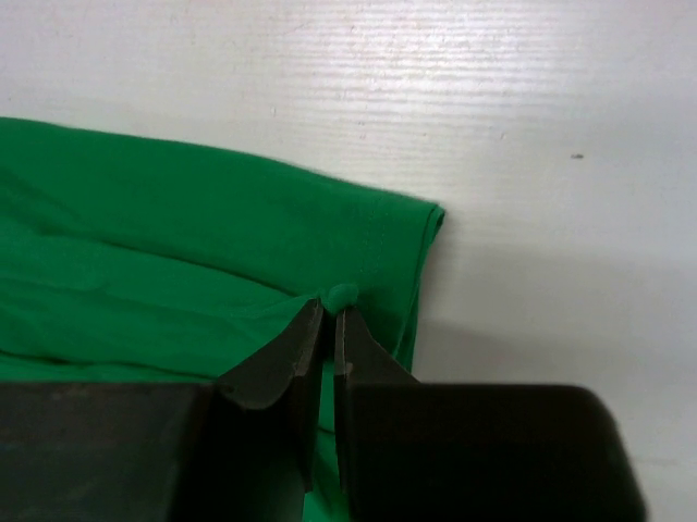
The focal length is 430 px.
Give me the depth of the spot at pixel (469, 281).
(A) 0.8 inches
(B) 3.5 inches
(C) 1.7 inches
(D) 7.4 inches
D
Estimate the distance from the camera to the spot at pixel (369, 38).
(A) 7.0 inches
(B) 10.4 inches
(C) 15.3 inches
A
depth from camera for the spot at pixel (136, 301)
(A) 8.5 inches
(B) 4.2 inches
A
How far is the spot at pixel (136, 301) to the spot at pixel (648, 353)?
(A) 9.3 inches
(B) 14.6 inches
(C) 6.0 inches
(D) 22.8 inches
A
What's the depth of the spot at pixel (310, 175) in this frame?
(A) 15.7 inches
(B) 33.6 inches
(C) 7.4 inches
C
